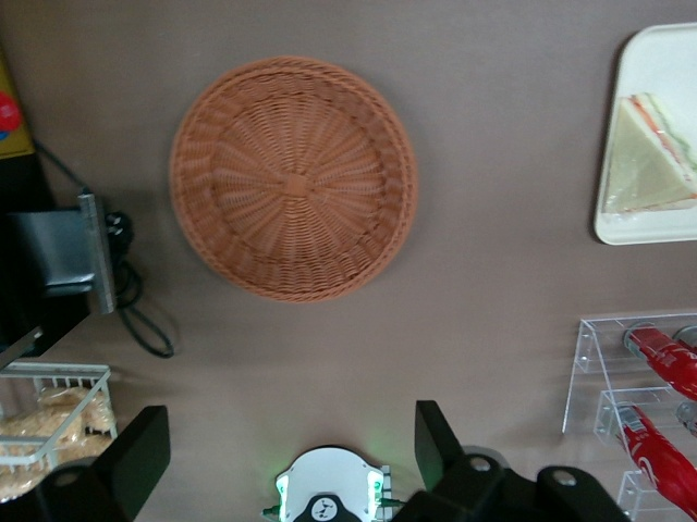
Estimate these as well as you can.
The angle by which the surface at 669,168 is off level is 1 deg.
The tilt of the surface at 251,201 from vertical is 88 deg.
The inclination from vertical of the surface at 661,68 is 90 deg.
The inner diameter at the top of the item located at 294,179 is 27 cm.
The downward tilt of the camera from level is 68 deg.
